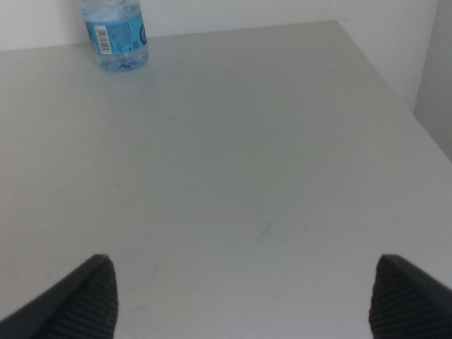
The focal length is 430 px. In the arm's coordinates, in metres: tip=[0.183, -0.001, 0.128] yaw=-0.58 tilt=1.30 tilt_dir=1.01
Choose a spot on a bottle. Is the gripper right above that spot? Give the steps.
Bottle: at (111, 15)
Where the gripper would land: below the picture
Offset right in the picture ≈ -0.137 m
Offset up in the picture ≈ 0.415 m
Picture right, in the arm's axes = (cos(yaw), sin(yaw)) = (cos(-0.58), sin(-0.58)) = (0.836, -0.548)
Picture up, in the arm's axes = (-sin(yaw), cos(yaw)) = (0.548, 0.836)
Move = offset right × picture right + offset up × picture up = -0.137 × (0.836, -0.548) + 0.415 × (0.548, 0.836) = (0.113, 0.422) m
Goal = tip + move = (0.183, -0.001) + (0.113, 0.422) = (0.296, 0.421) m
Length of the move = √(0.113² + 0.422²) = 0.437 m
Lined up (within 0.02 m)? 0.437 ≥ 0.02, so no
